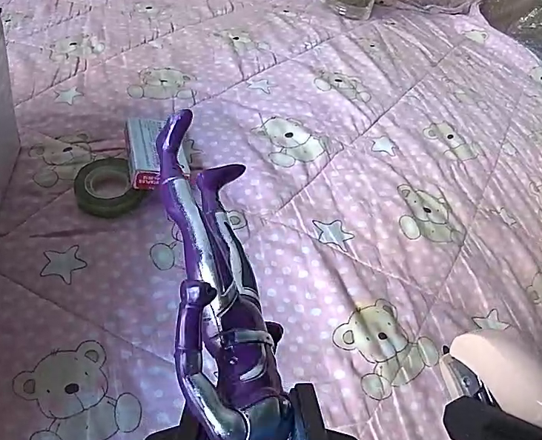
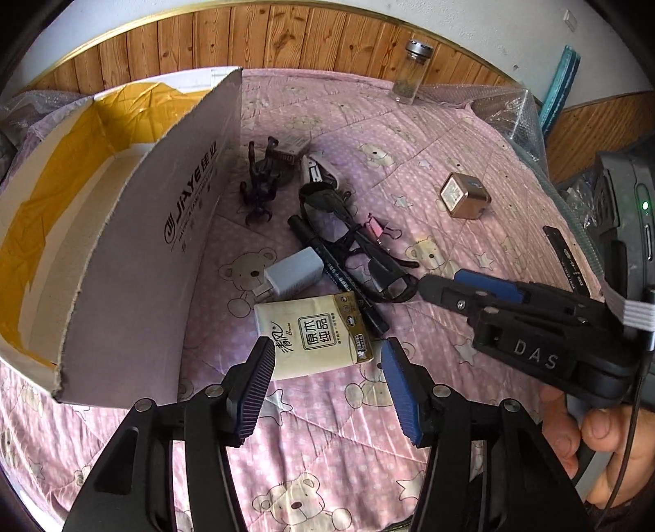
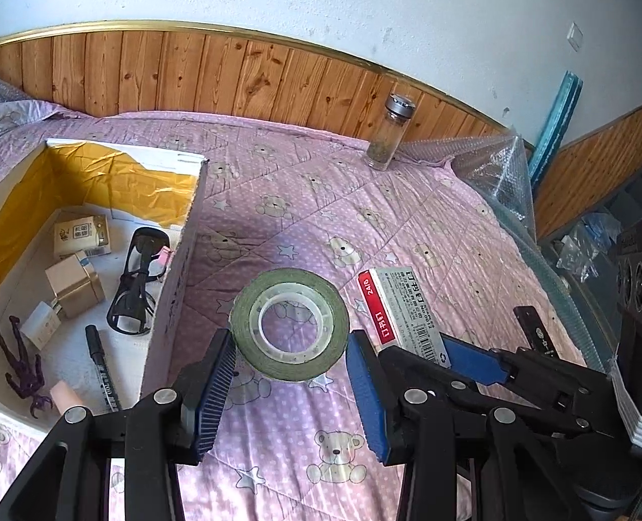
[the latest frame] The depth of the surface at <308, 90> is 65 cm.
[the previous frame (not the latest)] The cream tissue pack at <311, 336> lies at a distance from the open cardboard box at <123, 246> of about 13 cm.
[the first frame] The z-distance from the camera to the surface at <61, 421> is 19 cm.
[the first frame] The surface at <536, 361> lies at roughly 15 cm from the camera.
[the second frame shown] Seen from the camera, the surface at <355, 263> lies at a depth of 23 cm.
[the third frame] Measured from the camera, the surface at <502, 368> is 14 cm away.
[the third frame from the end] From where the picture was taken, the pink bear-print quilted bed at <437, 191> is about 36 cm away.
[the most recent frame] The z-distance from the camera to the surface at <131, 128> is 52 cm.
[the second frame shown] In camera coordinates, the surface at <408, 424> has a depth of 7 cm.
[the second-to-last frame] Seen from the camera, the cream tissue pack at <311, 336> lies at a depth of 17 cm.
